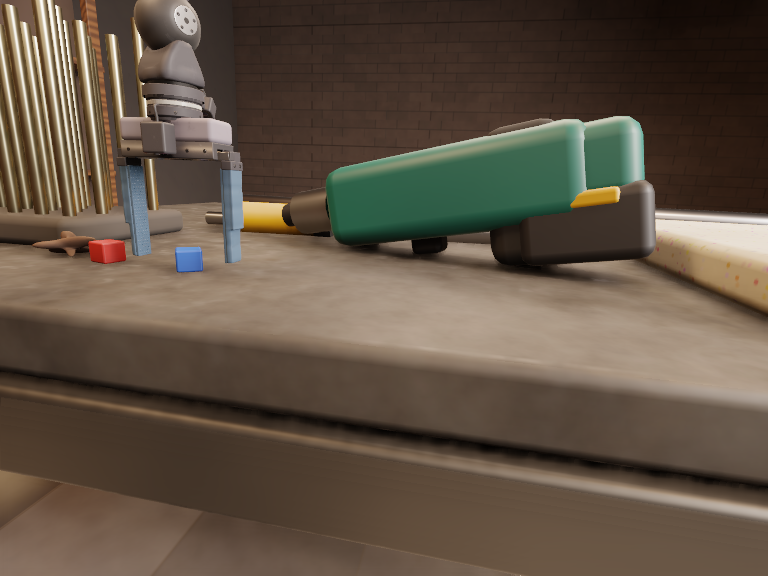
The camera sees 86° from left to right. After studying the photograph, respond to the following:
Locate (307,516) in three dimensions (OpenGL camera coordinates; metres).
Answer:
(-0.067, -0.200, -0.360)

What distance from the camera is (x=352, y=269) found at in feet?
2.048

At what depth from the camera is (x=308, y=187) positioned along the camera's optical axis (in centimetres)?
517.9

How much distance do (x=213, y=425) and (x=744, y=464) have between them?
41.5 centimetres

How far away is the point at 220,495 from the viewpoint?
0.373 m

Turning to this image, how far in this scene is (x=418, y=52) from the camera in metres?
4.581

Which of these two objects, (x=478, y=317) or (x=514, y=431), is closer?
(x=514, y=431)

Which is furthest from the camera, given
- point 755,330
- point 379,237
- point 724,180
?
point 724,180

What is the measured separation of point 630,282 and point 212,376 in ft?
1.938

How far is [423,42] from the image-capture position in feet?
14.921

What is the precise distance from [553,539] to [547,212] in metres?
0.430

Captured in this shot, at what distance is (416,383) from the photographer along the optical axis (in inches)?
13.08

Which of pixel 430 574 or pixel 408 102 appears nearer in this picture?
pixel 430 574

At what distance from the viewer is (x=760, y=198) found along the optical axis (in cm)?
429.0

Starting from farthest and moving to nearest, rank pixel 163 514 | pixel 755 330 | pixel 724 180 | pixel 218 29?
pixel 218 29 → pixel 724 180 → pixel 163 514 → pixel 755 330

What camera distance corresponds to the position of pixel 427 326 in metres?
0.387

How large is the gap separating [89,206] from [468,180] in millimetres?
831

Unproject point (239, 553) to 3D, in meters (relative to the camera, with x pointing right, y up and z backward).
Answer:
(-0.388, -0.712, -1.104)

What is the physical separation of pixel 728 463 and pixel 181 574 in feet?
3.993

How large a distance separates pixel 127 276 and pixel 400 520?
436mm

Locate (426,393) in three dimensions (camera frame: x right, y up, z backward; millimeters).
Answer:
(34, -85, -333)

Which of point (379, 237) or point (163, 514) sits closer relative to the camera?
point (379, 237)

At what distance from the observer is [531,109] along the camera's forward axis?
177.18 inches
